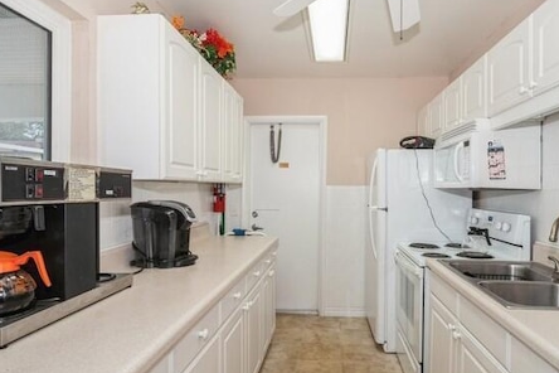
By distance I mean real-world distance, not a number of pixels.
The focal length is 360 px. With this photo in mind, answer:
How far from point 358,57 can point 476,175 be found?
5.20 ft

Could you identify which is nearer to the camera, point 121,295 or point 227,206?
point 121,295

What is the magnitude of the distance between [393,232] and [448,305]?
3.61 ft

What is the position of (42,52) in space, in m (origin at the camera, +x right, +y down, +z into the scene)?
(-1.01, -0.57, 1.67)

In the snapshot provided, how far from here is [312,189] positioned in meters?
3.80

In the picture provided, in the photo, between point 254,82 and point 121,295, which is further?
point 254,82

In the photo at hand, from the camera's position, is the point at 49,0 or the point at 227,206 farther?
the point at 227,206

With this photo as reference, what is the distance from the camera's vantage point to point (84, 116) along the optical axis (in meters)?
1.77

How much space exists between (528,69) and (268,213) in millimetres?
2722

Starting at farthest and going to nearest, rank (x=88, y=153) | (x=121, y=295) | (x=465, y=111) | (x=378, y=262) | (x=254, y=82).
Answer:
(x=254, y=82) > (x=378, y=262) > (x=465, y=111) > (x=88, y=153) > (x=121, y=295)

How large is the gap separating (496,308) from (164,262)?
1.52 meters

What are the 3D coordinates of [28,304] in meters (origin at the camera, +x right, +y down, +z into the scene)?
(-0.72, 0.34, 1.09)

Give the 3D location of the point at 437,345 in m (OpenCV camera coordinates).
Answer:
(0.85, 0.86, 1.82)

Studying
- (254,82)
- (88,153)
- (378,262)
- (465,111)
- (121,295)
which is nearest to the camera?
(121,295)

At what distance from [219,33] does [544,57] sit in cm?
214

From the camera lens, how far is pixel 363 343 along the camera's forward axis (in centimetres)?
295

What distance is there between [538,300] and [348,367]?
4.85ft

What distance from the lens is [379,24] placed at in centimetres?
252

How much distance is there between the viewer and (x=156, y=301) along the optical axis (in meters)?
1.32

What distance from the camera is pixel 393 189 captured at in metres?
2.77

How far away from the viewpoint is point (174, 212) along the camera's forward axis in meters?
1.89

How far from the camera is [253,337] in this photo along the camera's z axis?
220 centimetres

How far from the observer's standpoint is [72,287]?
1208 mm
